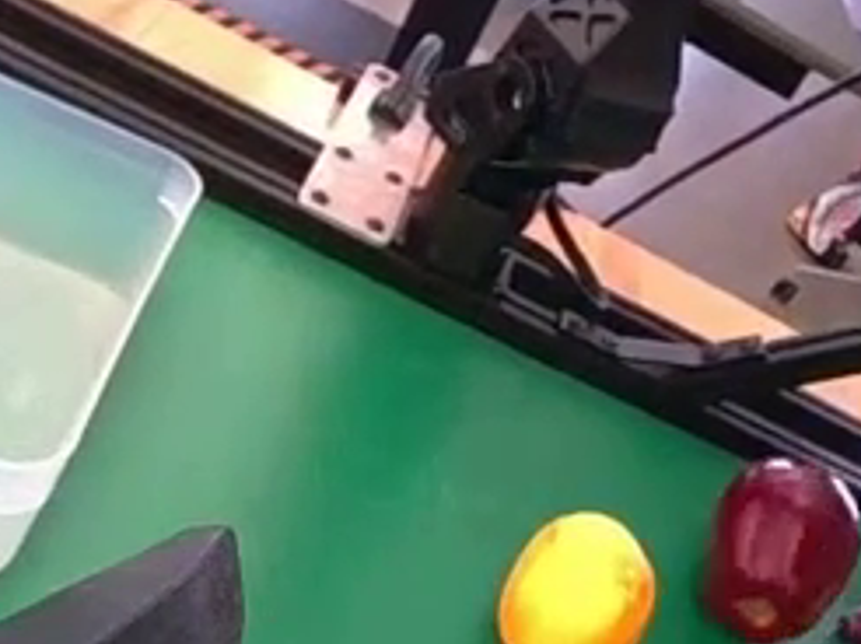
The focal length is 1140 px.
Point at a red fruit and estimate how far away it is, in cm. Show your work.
Pixel: (789, 526)
Opposite edges: (773, 641), (796, 464)
Size in the image = √((796 − 773)² + (641 − 464)²) = 178 px
True size ≈ 7.8 cm
Depth = focal length × true size ÷ size in the image = 1140 × 7.8 ÷ 178 = 50.0 cm
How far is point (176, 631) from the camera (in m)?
0.09
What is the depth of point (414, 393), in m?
0.53
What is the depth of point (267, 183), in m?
0.57
